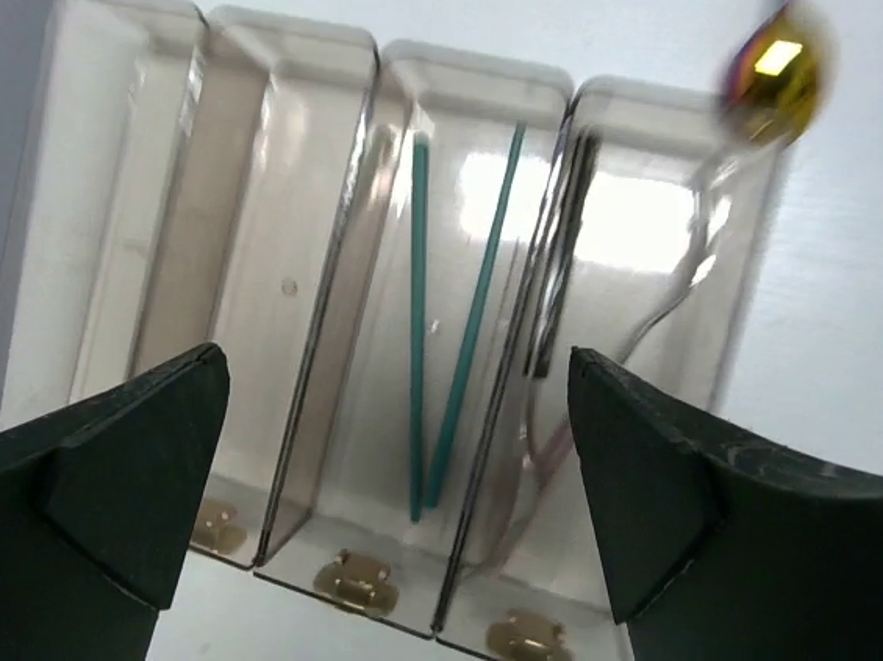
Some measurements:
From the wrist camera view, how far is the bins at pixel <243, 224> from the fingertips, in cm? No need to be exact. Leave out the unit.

20

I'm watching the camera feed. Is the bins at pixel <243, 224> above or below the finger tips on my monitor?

above

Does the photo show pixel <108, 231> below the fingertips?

no

